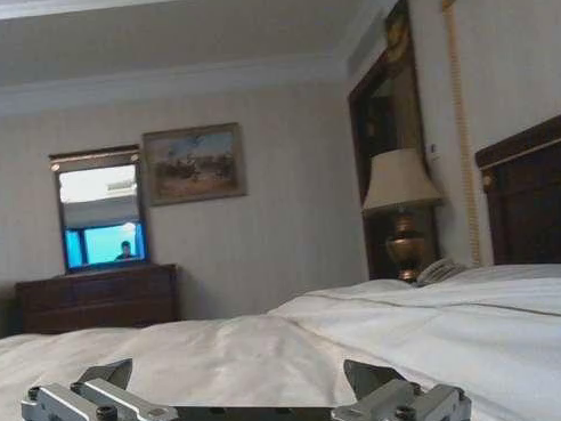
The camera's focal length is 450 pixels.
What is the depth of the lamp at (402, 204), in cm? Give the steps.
Actual size ≈ 55.4 cm
Edge pixels: (376, 155), (424, 245)
Size in the image = √((424 − 376)² + (245 − 155)²) = 102 px
Distance from the camera = focal length × actual size / size in the image = 450 × 55.4 / 102 = 244.4 cm
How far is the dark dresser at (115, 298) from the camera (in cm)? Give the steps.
Actual size ≈ 113.1 cm
Edge pixels: (19, 306), (177, 293)
Size in the image = √((177 − 19)² + (306 − 293)²) = 159 px
Distance from the camera = focal length × actual size / size in the image = 450 × 113.1 / 159 = 320.1 cm
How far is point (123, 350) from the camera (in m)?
1.159
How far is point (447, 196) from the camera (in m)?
2.359
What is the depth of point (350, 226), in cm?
371.4
